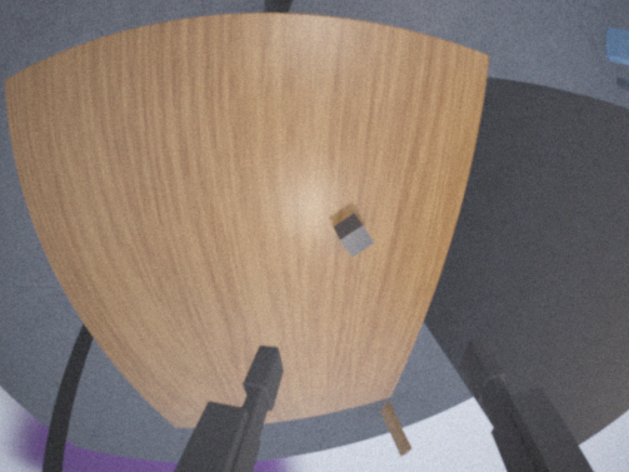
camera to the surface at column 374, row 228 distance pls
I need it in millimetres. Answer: 421 millimetres.
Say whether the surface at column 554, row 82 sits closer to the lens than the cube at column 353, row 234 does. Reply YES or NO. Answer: NO.
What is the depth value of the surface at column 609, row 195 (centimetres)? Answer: 31.0 centimetres.
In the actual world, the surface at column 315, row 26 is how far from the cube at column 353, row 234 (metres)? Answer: 0.275 metres.
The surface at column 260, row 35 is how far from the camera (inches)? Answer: 9.9 inches.
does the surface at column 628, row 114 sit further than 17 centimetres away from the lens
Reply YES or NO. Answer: YES.
